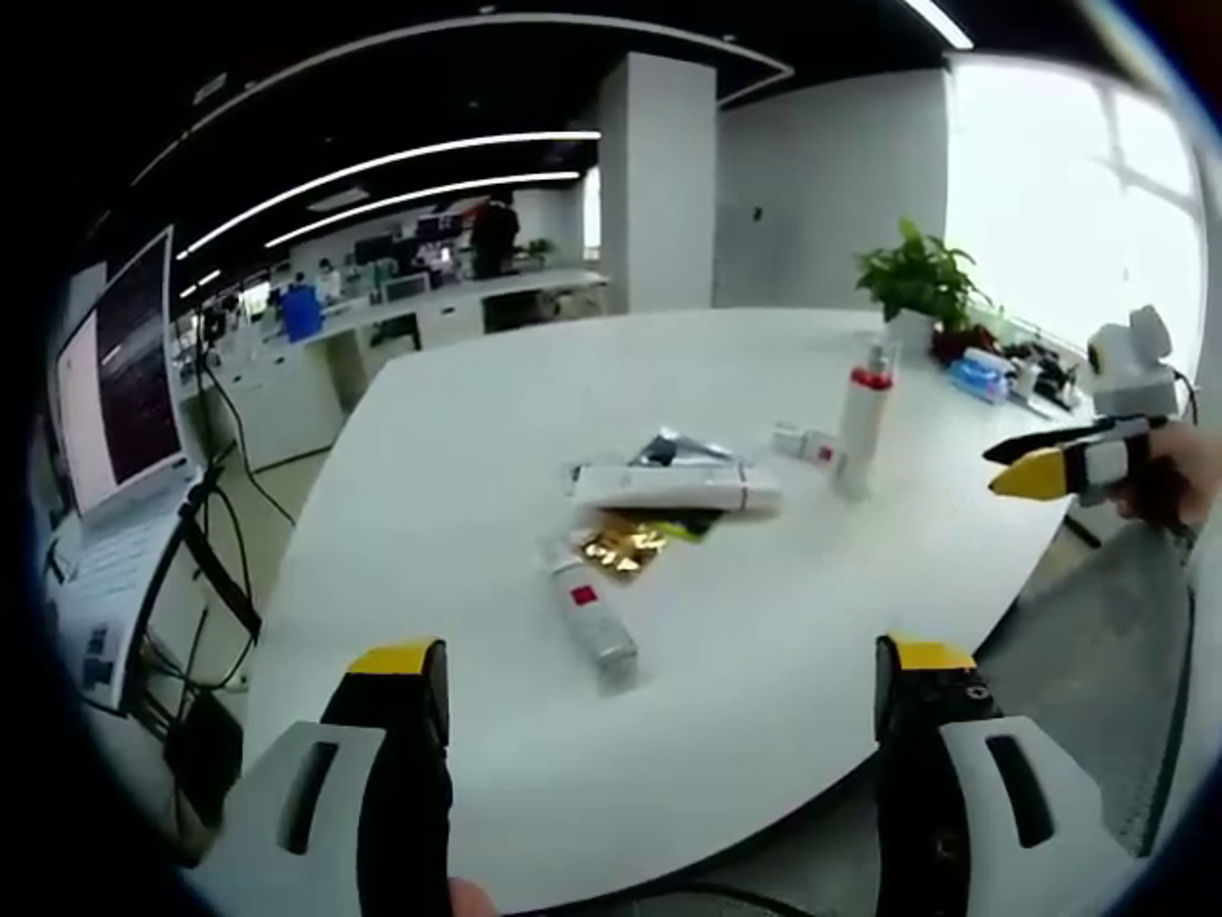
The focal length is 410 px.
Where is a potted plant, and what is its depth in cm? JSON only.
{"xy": [919, 281], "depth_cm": 74.7}
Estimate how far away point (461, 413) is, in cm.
57.7
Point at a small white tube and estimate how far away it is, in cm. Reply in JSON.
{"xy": [732, 488], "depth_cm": 35.8}
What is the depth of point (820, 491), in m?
0.396
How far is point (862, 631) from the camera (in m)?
0.249
